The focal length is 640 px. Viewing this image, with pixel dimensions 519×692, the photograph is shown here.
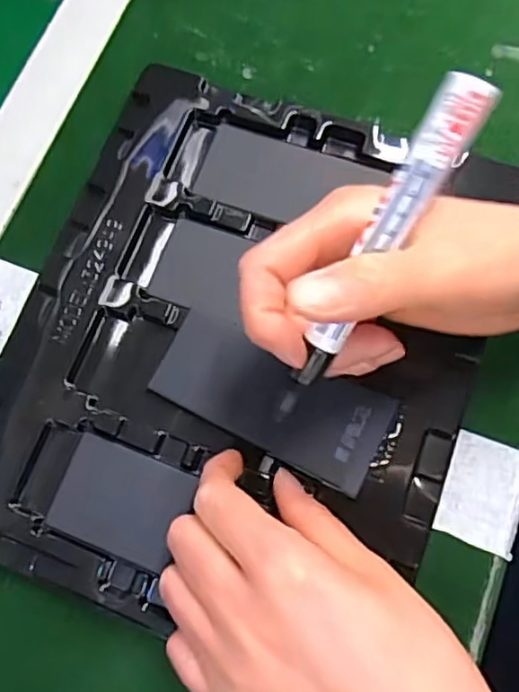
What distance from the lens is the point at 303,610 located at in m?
0.226

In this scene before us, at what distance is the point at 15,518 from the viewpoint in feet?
0.944

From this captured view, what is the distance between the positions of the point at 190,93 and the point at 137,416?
18.4 cm

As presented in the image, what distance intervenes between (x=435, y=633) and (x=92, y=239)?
23.5cm

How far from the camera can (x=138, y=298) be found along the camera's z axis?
1.054 feet

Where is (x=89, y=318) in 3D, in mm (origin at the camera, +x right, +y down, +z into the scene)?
(-87, -14, 316)

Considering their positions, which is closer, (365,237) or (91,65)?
(365,237)

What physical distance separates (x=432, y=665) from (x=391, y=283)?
5.22 inches

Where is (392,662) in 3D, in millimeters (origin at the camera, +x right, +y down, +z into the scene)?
(43, 106, 225)

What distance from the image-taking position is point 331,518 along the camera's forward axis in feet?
0.902

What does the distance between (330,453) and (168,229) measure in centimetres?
14.1

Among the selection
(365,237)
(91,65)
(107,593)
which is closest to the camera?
(365,237)

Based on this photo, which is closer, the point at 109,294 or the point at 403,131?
the point at 109,294

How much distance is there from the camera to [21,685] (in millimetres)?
281

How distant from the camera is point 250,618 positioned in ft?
0.763

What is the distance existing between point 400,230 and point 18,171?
238mm

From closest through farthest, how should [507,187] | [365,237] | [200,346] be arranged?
[365,237]
[200,346]
[507,187]

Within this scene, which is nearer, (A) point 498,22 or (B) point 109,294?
(B) point 109,294

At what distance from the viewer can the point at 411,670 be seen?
0.746 ft

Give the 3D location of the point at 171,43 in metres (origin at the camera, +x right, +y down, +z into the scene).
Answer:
(-0.055, -0.185, 0.384)

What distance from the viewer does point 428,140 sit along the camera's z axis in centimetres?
21.6

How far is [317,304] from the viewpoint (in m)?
0.209

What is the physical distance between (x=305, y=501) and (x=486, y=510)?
93mm
